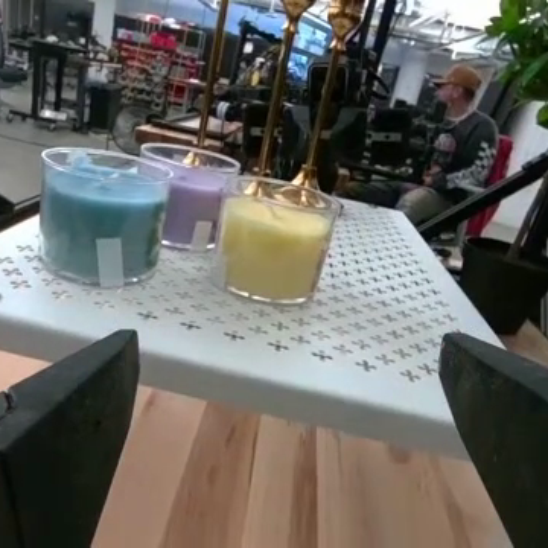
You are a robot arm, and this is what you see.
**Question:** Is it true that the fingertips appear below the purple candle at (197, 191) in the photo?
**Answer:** yes

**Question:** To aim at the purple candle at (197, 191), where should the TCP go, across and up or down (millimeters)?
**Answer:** 36 left; 14 up

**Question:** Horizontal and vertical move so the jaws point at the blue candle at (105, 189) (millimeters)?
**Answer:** 65 left; 23 up

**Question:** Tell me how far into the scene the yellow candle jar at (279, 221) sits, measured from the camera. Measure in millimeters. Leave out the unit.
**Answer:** 196

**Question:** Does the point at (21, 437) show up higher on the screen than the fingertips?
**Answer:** no

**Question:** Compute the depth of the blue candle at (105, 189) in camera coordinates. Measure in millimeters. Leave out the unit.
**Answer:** 185

